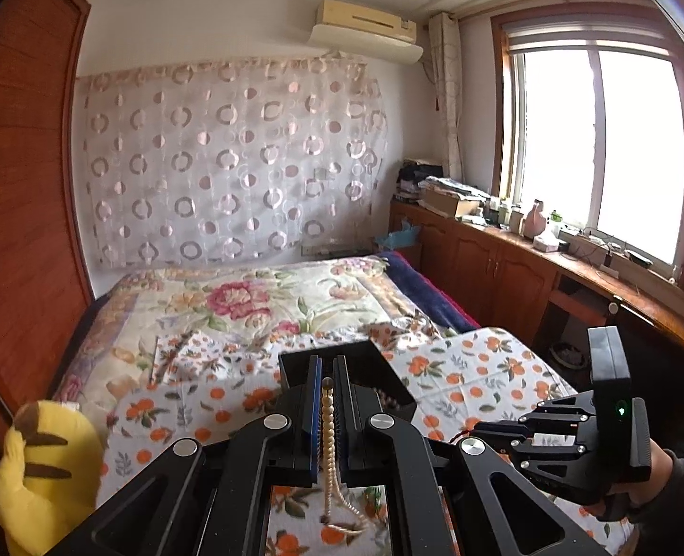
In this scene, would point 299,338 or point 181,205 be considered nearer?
point 299,338

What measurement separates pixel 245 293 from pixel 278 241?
104.5 centimetres

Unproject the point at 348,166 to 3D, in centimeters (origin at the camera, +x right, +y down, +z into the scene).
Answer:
(5.6, -84.3, 210.3)

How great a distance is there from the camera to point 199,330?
869mm

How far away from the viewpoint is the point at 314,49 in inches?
65.61

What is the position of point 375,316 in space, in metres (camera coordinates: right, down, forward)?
(0.123, 0.142, 1.069)

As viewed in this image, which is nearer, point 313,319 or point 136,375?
point 136,375

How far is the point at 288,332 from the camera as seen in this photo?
93.8 cm

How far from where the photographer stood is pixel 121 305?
90.8 centimetres

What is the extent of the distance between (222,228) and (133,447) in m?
1.900

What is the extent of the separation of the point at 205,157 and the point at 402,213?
1524 millimetres

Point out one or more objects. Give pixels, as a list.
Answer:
- pearl necklace [328,425]
- yellow plush toy [39,481]

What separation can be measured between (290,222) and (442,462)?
7.077ft

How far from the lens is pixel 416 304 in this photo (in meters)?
1.192

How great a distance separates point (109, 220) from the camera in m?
1.554

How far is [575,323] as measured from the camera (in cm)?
128.4

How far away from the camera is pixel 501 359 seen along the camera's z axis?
0.435m

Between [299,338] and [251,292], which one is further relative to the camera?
[251,292]
